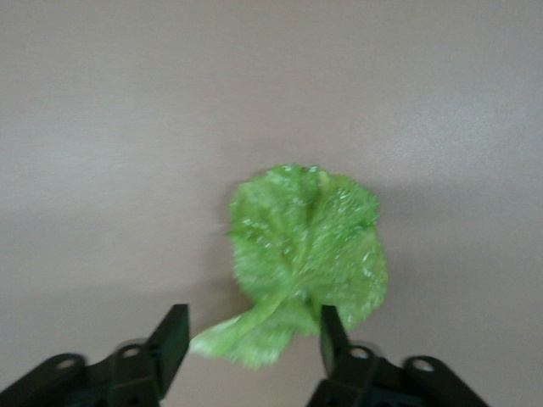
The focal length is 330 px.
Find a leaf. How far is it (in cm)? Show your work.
Pixel: (308, 252)
Opposite edges: (276, 359), (329, 173)
Size in the image = √((329 − 276)² + (359 − 173)²) = 193 px
Actual size ≈ 14.3 cm
Distance = focal length × actual size / size in the image = 330 × 14.3 / 193 = 24.5 cm
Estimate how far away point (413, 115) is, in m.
0.241
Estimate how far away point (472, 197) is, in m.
0.250
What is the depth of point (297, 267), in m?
0.234
